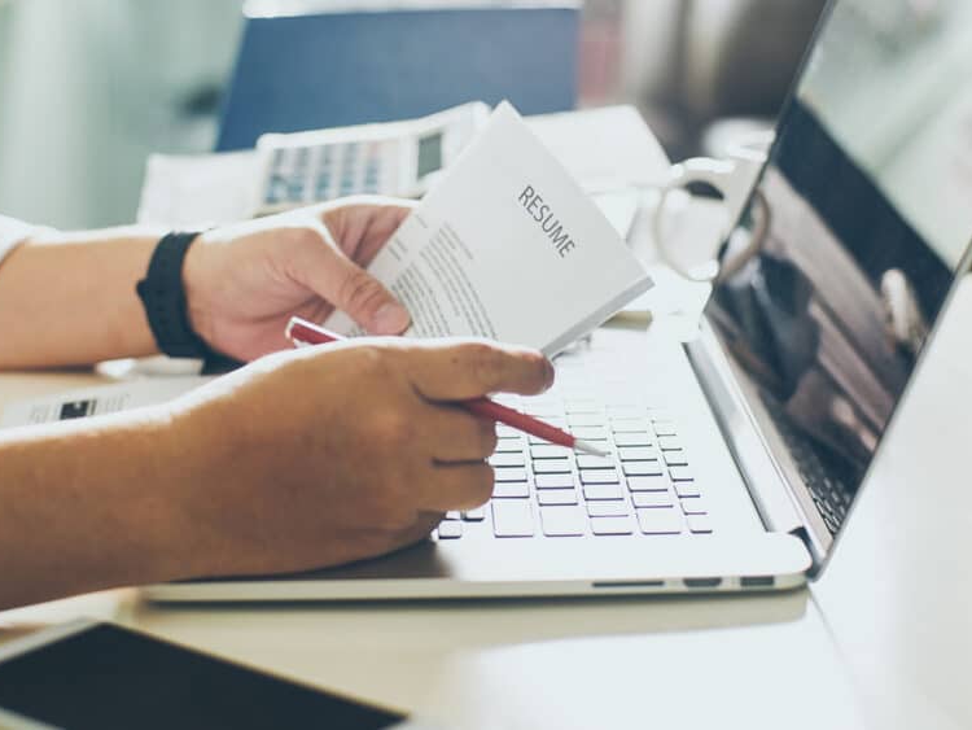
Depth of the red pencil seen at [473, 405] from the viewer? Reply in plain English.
The camera is separated from the red pencil seen at [473, 405] by 760 mm.
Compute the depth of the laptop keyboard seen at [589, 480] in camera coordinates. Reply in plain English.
The laptop keyboard seen at [589, 480] is at a depth of 832 mm.
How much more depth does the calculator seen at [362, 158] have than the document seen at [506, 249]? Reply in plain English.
With the document seen at [506, 249] set to zero depth, the calculator seen at [362, 158] sits at 386 mm.
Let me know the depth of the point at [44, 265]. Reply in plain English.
Relative to the camera, the point at [44, 265] sits at a depth of 991 mm.
